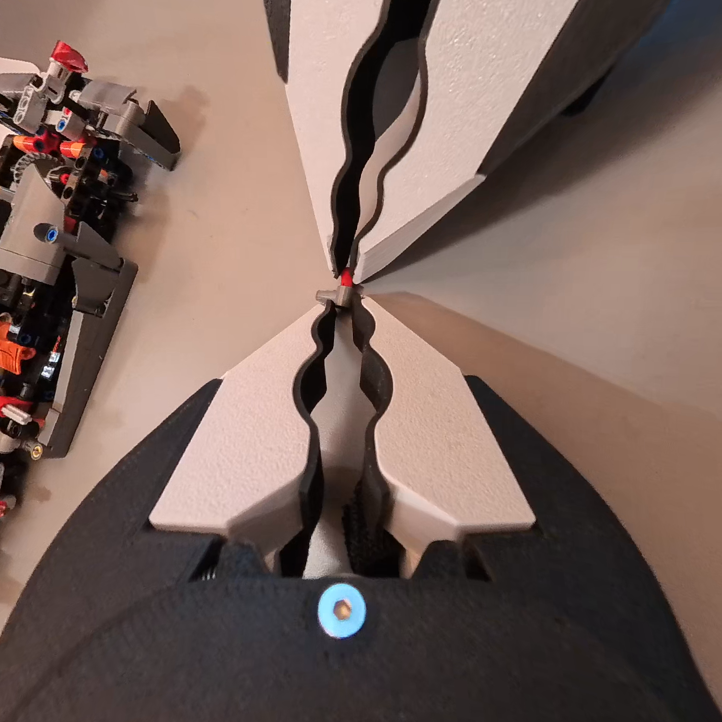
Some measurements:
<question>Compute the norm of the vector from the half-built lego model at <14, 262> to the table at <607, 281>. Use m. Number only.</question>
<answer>0.224</answer>
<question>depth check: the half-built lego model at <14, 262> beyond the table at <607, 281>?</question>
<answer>yes</answer>
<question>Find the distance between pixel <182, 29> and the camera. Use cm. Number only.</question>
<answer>20.7</answer>
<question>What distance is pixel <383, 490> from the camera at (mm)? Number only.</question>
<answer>71</answer>
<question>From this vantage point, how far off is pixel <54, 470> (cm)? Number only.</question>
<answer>18.6</answer>
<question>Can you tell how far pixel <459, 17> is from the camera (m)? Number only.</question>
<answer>0.078</answer>
